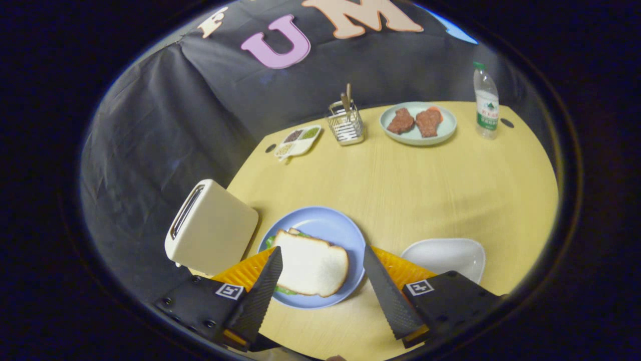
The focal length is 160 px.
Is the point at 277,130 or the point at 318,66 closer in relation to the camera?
the point at 318,66

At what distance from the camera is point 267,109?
686mm

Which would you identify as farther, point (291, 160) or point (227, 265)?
point (291, 160)

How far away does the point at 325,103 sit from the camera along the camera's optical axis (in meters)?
0.607

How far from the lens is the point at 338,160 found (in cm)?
40.5

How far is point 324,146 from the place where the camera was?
0.471 m

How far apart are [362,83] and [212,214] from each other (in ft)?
2.133

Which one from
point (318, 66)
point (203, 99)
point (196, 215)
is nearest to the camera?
point (196, 215)

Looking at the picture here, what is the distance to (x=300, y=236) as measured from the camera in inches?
10.47

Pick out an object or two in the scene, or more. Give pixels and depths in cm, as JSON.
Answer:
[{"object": "toaster", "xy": [211, 228], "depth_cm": 26.0}, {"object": "top slice", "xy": [311, 262], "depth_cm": 22.5}, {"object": "blue plate", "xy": [331, 228], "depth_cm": 27.6}, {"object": "greens", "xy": [271, 241], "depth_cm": 29.0}, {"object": "white tray", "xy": [445, 252], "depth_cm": 16.4}, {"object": "meat plate", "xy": [418, 122], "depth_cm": 33.2}]

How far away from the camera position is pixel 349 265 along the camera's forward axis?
0.710ft

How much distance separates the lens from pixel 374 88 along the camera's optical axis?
48.4 cm

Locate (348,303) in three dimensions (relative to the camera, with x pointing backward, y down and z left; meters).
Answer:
(-0.183, 0.197, -0.036)

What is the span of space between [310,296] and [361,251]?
0.113 meters

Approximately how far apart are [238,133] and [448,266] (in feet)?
3.449

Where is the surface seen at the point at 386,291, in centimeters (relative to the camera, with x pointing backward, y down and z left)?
(-7.6, 7.3, -3.8)

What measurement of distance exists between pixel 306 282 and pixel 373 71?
687 millimetres

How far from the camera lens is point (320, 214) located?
29.8 centimetres
